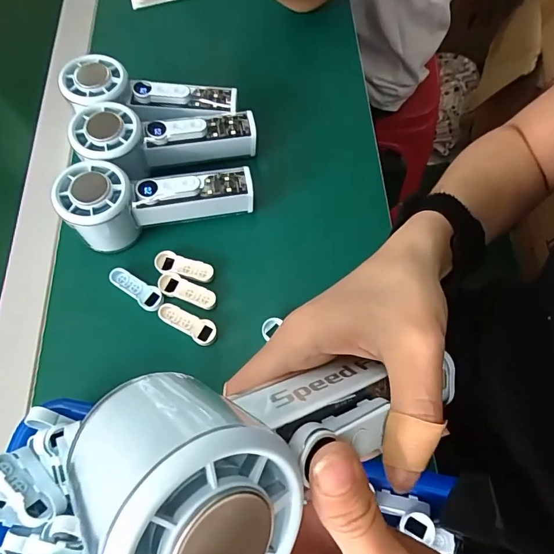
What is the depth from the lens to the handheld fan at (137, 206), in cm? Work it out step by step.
Edge pixels: (52, 203), (252, 211)
Physical size across the line of sight ≈ 16.6 cm
Size in pixels = √((252 - 52)² + (211 - 203)²) = 200 px
Focal length ≈ 410 px
Depth = focal length · physical size / size in pixels = 410 · 16.6 / 200 = 34.0 cm
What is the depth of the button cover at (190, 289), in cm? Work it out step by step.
Edge pixels: (158, 280), (216, 300)
Physical size across the line of sight ≈ 5.1 cm
Size in pixels = √((216 - 158)² + (300 - 280)²) = 61 px
Depth = focal length · physical size / size in pixels = 410 · 5.1 / 61 = 34.3 cm
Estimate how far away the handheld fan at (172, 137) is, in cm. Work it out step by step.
Edge pixels: (68, 138), (256, 149)
Physical size across the line of sight ≈ 16.6 cm
Size in pixels = √((256 - 68)² + (149 - 138)²) = 188 px
Depth = focal length · physical size / size in pixels = 410 · 16.6 / 188 = 36.2 cm
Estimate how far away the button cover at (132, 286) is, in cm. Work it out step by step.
Edge pixels: (112, 269), (159, 307)
Physical size across the line of sight ≈ 5.0 cm
Size in pixels = √((159 - 112)² + (307 - 269)²) = 60 px
Depth = focal length · physical size / size in pixels = 410 · 5.0 / 60 = 34.2 cm
